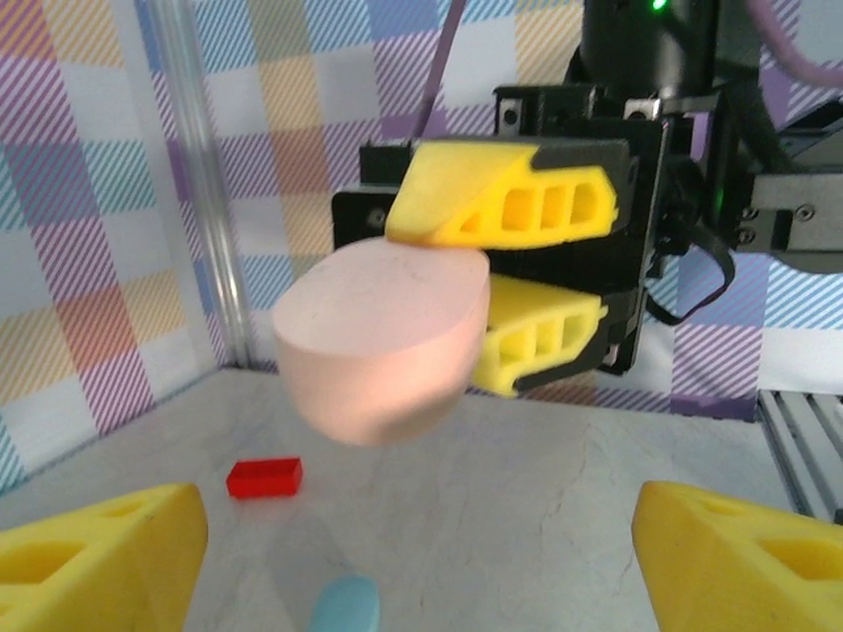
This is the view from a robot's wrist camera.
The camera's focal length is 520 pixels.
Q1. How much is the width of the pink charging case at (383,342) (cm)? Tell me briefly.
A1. The real width of the pink charging case at (383,342) is roughly 4.0 centimetres.

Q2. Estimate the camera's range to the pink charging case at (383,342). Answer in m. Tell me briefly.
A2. The pink charging case at (383,342) lies at roughly 0.090 metres from the camera.

